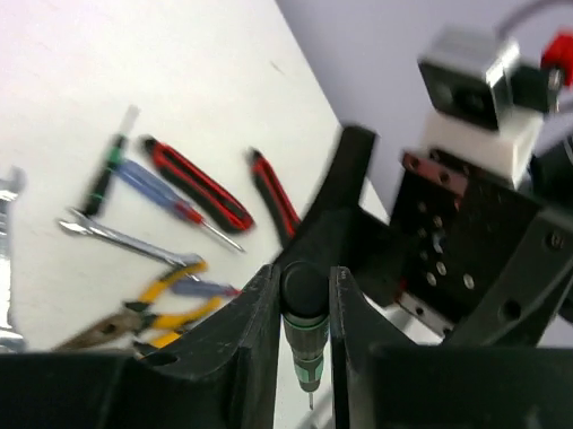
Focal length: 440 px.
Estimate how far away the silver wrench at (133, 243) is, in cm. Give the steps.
Actual size: about 11.3 cm
Opposite edges: (73, 221), (186, 263)
Apparent size = sqrt((186 - 73)^2 + (263 - 221)^2) = 121 px
Distance from the camera = focal length * actual size / apparent size = 440 * 11.3 / 121 = 41.1 cm
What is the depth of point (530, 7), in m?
0.588
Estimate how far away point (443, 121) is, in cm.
22.4
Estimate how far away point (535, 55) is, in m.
0.621
